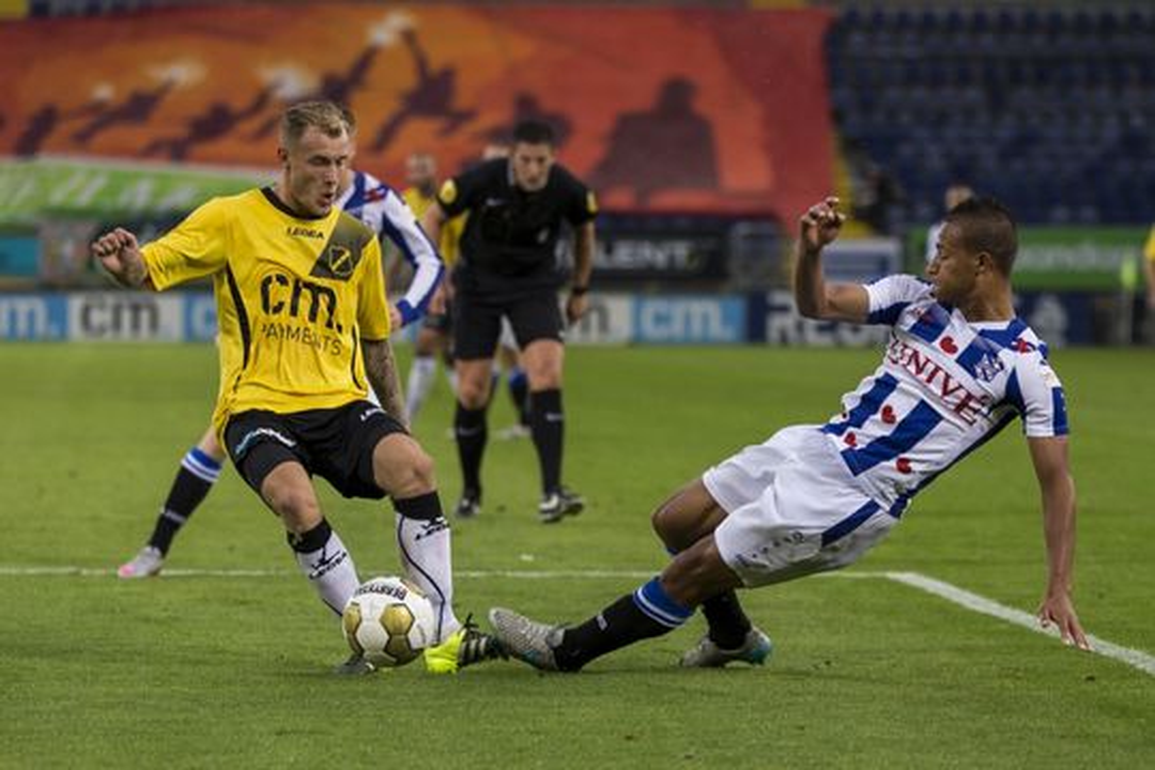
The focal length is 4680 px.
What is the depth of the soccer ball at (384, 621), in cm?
1456.2
